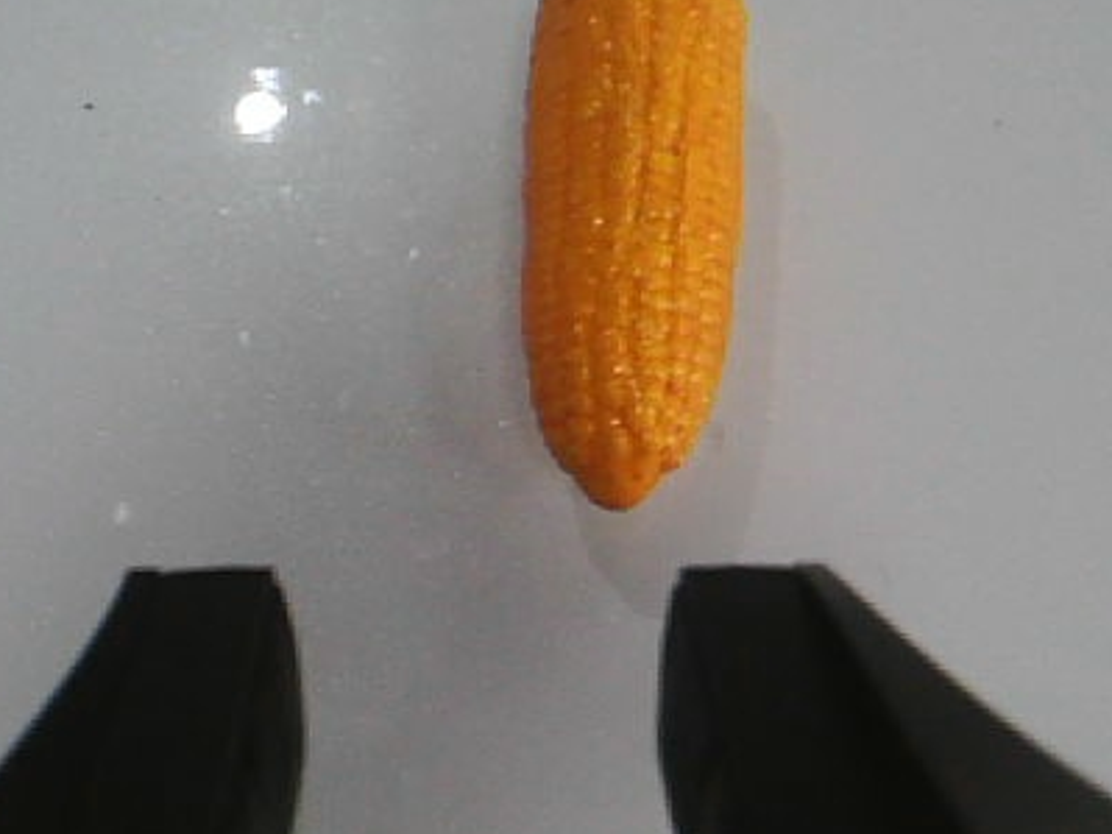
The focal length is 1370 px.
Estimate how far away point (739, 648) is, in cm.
10.1
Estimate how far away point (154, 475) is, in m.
0.322
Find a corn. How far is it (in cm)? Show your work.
Pixel: (636, 71)
Endpoints: (526, 214), (738, 220)
Size in pixels = sqrt((738 - 526)**2 + (220 - 214)**2) = 212 px
True size ~ 4.6 cm
Distance = focal length * true size / size in pixels = 1370 * 4.6 / 212 = 29.7 cm
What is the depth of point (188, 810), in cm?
8.4
